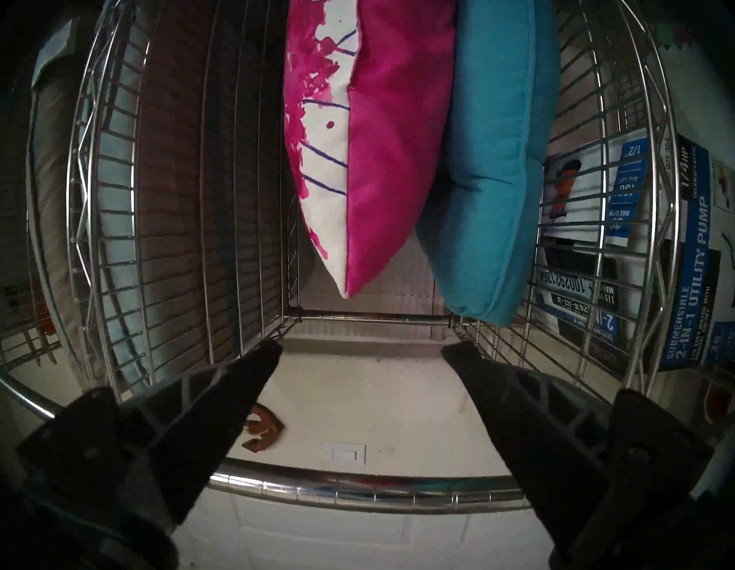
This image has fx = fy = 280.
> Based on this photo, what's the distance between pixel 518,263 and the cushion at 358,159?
167 millimetres
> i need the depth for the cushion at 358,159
192 millimetres
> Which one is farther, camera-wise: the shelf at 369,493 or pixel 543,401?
The shelf at 369,493
